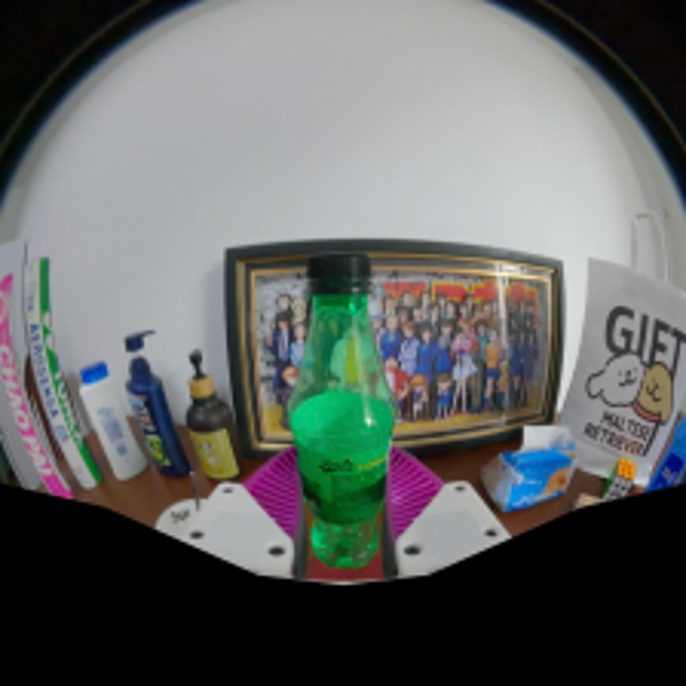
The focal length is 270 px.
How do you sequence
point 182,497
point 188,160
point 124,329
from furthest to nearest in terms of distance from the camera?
point 124,329 → point 188,160 → point 182,497

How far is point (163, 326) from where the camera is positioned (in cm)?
45.2

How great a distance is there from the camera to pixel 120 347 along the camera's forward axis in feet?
1.508

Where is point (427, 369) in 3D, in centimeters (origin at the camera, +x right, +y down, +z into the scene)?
(13.3, 4.3, 41.1)

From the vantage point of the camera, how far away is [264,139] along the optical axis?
0.373m

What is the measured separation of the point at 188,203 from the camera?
0.397 m

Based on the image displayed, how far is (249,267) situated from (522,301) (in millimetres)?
468

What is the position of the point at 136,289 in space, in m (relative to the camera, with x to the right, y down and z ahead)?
(-0.440, -0.112, 0.431)

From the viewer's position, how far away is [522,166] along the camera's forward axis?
0.381 metres

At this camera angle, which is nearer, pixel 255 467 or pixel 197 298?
pixel 255 467

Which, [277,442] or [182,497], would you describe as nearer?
[182,497]

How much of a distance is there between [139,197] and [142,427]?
47.3cm

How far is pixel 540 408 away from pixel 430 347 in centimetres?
29.2

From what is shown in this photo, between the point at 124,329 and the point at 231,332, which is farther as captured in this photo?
the point at 124,329

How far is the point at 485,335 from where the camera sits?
0.408 m

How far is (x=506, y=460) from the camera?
283mm

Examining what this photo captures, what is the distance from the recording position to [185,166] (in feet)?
1.229

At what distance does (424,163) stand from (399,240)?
7.40 inches

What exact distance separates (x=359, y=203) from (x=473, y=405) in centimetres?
39.8

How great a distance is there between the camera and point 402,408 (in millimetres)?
416

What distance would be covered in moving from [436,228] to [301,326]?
28.8cm

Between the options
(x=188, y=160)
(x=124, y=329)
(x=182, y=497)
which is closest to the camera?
(x=182, y=497)

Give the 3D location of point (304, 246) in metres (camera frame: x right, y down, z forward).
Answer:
(-0.056, -0.138, 0.370)
